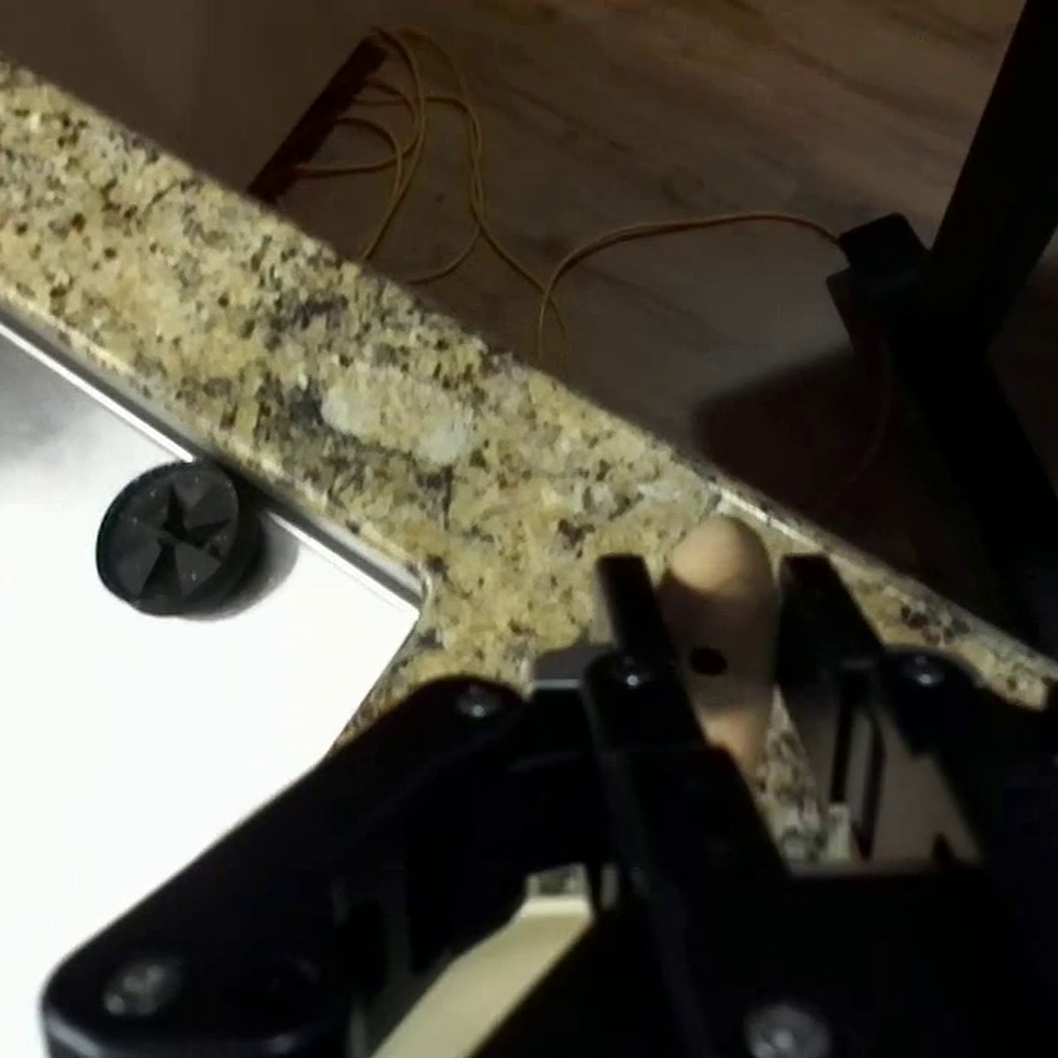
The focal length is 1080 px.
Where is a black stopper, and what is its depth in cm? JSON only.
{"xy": [175, 538], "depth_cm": 56.3}
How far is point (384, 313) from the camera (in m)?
0.427
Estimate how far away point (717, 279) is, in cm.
134.2
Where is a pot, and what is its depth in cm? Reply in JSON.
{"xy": [494, 977], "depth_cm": 32.5}
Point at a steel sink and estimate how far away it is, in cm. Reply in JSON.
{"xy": [68, 706], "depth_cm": 58.0}
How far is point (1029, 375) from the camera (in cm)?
125.7
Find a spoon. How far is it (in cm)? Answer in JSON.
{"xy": [723, 581], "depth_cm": 16.2}
